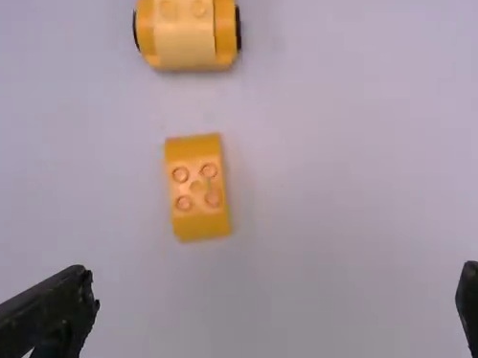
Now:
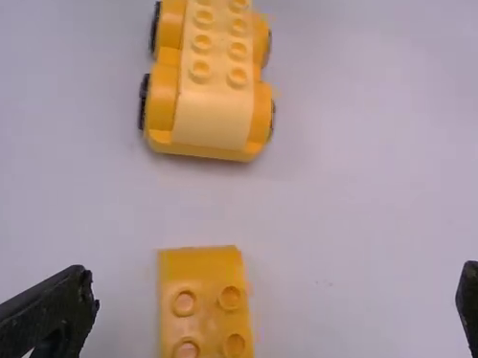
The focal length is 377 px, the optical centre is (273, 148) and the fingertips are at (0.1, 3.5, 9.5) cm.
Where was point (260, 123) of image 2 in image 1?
[226, 37]
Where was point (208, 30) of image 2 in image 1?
out of view
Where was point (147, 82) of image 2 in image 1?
[135, 17]
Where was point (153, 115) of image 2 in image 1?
[142, 44]
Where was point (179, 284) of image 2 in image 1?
[177, 163]
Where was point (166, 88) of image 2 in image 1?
[146, 23]
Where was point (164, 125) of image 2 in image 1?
[152, 51]
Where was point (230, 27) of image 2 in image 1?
out of view
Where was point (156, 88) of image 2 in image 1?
[141, 21]
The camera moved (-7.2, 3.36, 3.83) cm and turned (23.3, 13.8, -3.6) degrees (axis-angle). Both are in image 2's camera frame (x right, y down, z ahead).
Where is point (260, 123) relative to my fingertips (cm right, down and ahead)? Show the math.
Match in image 1: (226, 37)
Lens distortion: small
With the camera's turn undone = (226, 37) rotated by (-23.3, -13.8, 3.6) degrees = (134, 187)
Disparity in x = 134 - 260 = -126 px
Pixels from centre = 134 - 273 = -139 px
Depth = (focal length · move right - pixels from centre · move ahead) / disparity = (377 · (-7.2) - (-139) · 3.83) / (-126) = (-2714.4 - (-532.37)) / (-126) = -2182.03 / (-126) = 17.3 cm
Right of the camera = (x - centre x) · depth / focal length = (260 - 273) · 17.3 / 377 = -0.6 cm
Down from the camera = (y - centre y) · depth / focal length = (123 - 148) · 17.3 / 377 = -1.1 cm
From the fingertips = (right, down, depth) - fingertips = (-0.6, -1.1, 17.3) - (0.1, 3.5, 9.5) = (-0.7, -4.6, 7.8) cm
Would closing now pinch that exact spot? no
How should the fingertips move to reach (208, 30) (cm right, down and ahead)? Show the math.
Match in image 1: out of view, so can't triangulate
Depth by eye ≈ 17.2 cm
Right of the camera = (x - centre x) · depth / focal length = (208 - 273) · 17.2 / 377 = -3.0 cm
Down from the camera = (y - centre y) · depth / focal length = (30 - 148) · 17.2 / 377 = -5.4 cm
From the fingertips = (right, down, depth) - fingertips = (-3.0, -5.4, 17.2) - (0.1, 3.5, 9.5) = (-3.1, -8.9, 7.7) cm
Would closing now pinch that exact spot? no
